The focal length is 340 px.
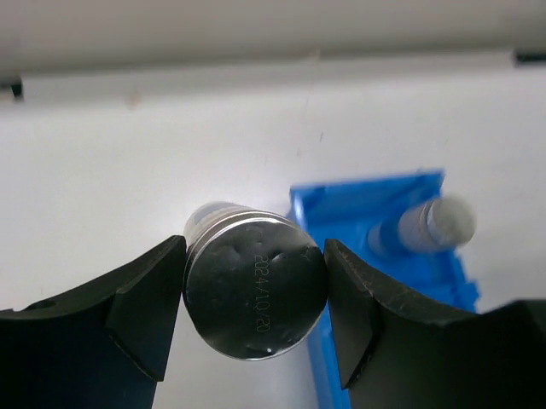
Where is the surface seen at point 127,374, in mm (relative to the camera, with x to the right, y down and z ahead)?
(-37, 45, 89)

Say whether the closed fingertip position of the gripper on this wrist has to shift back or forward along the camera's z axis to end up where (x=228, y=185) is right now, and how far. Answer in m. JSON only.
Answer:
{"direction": "forward", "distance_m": 0.347}

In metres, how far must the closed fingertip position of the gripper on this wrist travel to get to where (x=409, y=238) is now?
0.298

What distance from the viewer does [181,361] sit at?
0.424 metres

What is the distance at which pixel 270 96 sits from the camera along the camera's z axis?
1.803 feet

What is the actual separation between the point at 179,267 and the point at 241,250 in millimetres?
28

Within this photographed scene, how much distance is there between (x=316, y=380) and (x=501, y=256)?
368 millimetres

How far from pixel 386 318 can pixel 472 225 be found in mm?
363

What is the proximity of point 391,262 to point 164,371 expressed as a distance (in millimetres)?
426

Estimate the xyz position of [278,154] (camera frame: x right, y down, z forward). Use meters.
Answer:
(0.019, -0.083, 0.523)

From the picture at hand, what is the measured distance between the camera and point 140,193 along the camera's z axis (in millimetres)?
473

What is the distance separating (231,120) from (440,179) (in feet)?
1.023

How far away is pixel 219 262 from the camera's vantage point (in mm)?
128

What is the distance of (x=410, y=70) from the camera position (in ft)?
2.006

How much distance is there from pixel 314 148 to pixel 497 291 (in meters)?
0.366

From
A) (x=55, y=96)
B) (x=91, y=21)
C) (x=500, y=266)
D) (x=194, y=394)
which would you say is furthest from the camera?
(x=500, y=266)

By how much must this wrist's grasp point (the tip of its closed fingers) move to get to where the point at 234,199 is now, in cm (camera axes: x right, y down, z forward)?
(-4.2, -2.8, 34.2)

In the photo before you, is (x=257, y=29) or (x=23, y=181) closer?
(x=23, y=181)

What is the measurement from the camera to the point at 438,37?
601mm

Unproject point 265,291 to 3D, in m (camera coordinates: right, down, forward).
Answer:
(0.000, 0.033, 0.131)

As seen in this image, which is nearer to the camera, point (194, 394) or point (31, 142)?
point (194, 394)

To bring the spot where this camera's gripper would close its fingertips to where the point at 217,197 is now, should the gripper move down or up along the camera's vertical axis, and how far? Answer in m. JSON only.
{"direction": "up", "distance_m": 0.032}

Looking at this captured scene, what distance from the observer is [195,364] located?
0.426m

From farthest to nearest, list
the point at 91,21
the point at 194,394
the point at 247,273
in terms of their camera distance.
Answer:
1. the point at 91,21
2. the point at 194,394
3. the point at 247,273

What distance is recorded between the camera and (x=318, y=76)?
575 millimetres

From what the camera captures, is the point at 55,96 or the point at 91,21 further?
the point at 55,96

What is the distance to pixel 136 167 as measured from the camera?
1.583 feet
